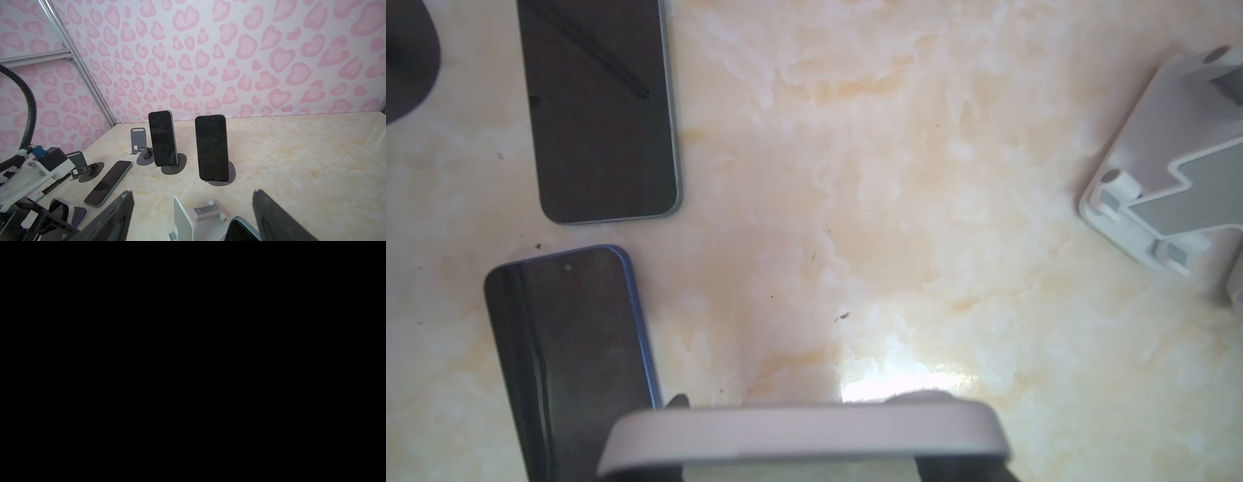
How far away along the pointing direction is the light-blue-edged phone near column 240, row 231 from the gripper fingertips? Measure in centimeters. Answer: about 1.6 centimetres
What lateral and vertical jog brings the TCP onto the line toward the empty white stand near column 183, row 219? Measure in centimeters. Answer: left: 1.1 centimetres / down: 13.6 centimetres
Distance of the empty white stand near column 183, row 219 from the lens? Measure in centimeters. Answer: about 21.1 centimetres
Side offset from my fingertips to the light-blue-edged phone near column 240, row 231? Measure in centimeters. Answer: right: 5.3 centimetres
